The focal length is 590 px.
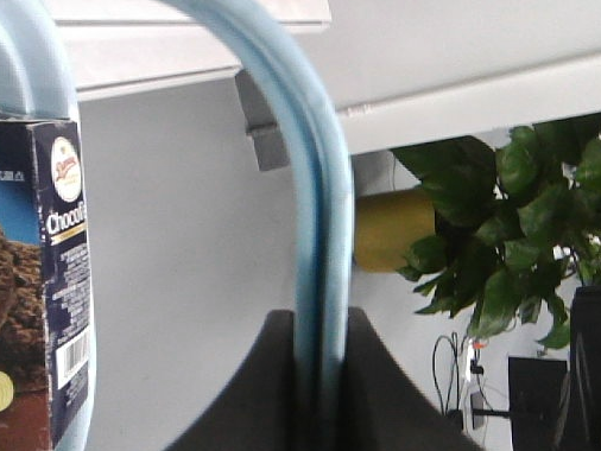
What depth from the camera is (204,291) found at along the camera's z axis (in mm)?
1391

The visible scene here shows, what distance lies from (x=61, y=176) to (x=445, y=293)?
5.369 feet

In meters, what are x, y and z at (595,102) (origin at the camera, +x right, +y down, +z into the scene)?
(0.553, -0.231, 1.086)

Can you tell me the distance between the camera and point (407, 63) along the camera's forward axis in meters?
1.338

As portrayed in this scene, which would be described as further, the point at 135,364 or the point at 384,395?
the point at 135,364

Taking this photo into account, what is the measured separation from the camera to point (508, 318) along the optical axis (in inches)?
61.27

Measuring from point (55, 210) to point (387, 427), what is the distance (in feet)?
0.589

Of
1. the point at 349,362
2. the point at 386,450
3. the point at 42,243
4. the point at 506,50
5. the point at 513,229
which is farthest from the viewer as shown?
the point at 513,229

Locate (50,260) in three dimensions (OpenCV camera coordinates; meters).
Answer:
(-0.091, 0.013, 0.217)

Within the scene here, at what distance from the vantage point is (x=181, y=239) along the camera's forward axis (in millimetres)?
1340

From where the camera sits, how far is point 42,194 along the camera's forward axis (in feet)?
0.699

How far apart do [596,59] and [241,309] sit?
972mm

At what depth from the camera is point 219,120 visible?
1.492 metres

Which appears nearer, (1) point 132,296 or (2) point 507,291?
(1) point 132,296

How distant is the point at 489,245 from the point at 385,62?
1.873 ft

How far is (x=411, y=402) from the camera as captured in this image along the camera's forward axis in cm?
8.0

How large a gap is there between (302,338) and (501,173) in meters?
1.439

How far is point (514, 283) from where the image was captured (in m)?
1.555

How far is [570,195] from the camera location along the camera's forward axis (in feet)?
4.856

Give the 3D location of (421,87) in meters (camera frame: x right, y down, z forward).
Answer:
(0.277, -0.318, 1.331)

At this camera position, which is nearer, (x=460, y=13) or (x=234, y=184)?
(x=460, y=13)

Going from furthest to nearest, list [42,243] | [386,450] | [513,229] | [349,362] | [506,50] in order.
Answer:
[513,229] > [506,50] > [42,243] > [349,362] > [386,450]

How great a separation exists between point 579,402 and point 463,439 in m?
0.217
